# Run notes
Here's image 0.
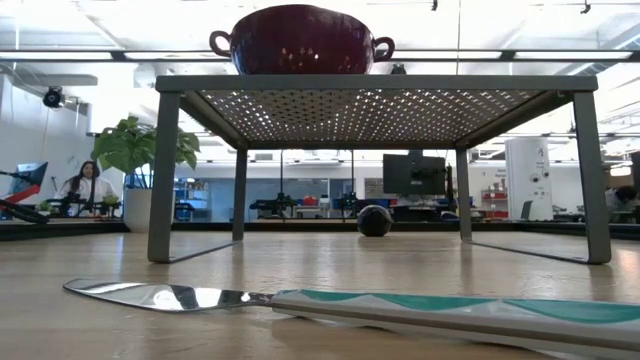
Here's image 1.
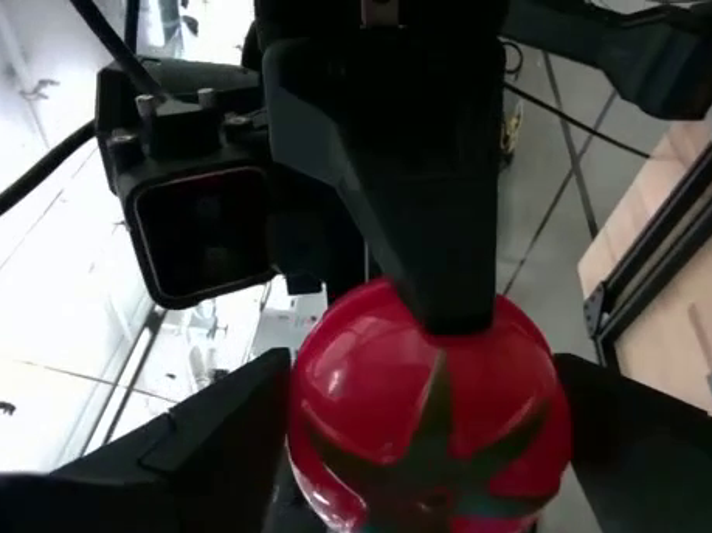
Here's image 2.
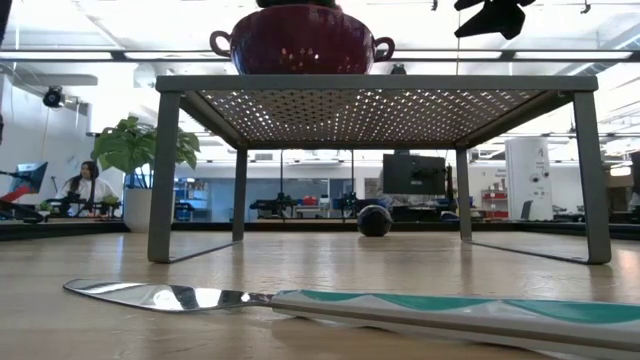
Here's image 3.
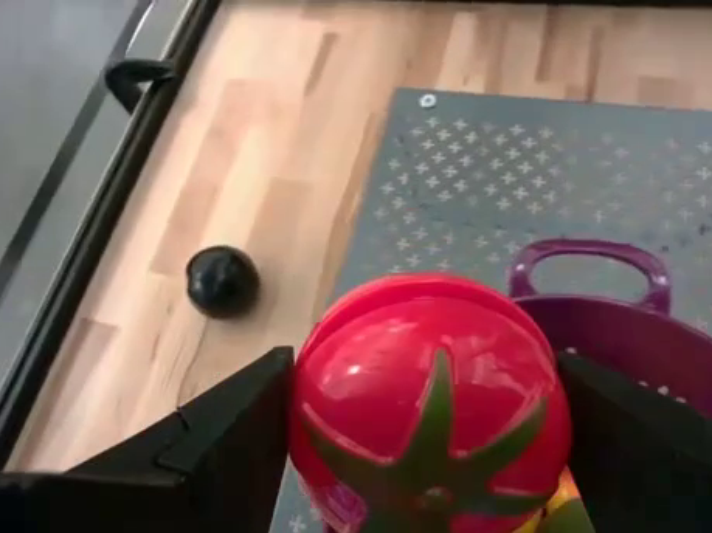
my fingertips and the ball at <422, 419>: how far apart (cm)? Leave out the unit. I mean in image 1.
2.9

